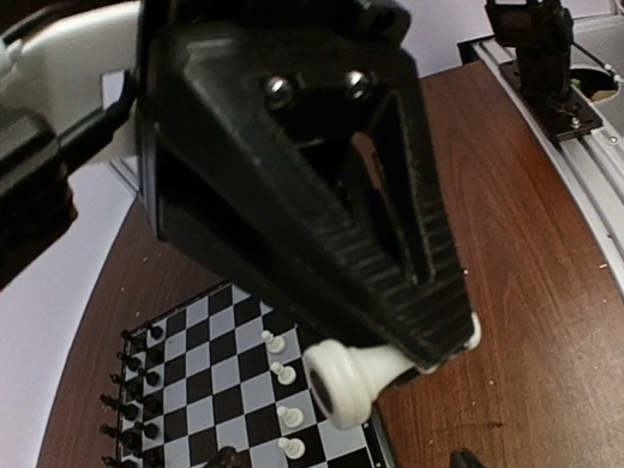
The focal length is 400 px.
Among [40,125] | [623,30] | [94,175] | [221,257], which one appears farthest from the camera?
[94,175]

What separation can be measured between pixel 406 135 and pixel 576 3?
69.8cm

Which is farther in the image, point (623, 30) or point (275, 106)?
point (623, 30)

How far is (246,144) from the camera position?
73 mm

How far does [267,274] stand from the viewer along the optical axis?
0.095 meters

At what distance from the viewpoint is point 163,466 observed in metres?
0.313

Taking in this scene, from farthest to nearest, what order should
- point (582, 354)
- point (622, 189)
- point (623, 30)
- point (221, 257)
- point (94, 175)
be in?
point (94, 175) > point (623, 30) > point (622, 189) > point (582, 354) > point (221, 257)

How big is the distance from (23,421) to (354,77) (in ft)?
2.109

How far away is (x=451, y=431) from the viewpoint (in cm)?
24.7

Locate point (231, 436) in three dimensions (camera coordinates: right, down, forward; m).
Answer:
(-0.071, 0.168, 0.306)

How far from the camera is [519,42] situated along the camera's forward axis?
1.199 feet

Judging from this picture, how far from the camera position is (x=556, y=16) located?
1.050 feet

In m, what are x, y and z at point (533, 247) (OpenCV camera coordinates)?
(0.190, 0.010, 0.312)

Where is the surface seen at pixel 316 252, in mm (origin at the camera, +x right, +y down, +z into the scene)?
(1, 3, 76)

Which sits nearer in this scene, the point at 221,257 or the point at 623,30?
the point at 221,257

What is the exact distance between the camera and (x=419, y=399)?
10.85 inches

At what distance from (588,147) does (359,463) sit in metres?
0.378

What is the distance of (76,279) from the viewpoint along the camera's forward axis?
63.1cm

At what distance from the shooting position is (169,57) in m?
0.073

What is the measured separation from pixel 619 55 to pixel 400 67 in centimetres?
55.9

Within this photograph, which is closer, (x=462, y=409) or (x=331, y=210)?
(x=331, y=210)

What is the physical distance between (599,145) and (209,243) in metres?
0.417

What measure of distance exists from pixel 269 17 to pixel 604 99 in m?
0.480
